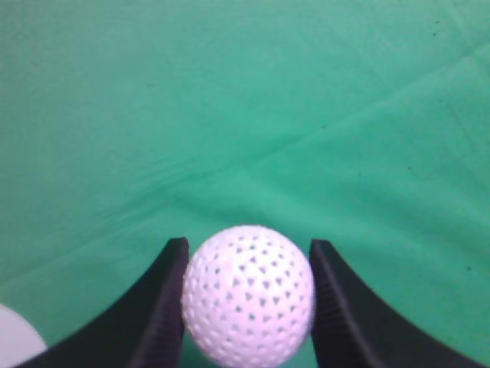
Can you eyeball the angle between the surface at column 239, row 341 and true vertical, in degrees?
88 deg

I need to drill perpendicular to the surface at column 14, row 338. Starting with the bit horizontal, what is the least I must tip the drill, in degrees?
86 deg

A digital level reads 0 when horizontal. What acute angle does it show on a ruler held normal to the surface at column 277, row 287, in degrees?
51 deg

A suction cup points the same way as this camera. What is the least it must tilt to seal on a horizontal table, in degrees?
9 deg

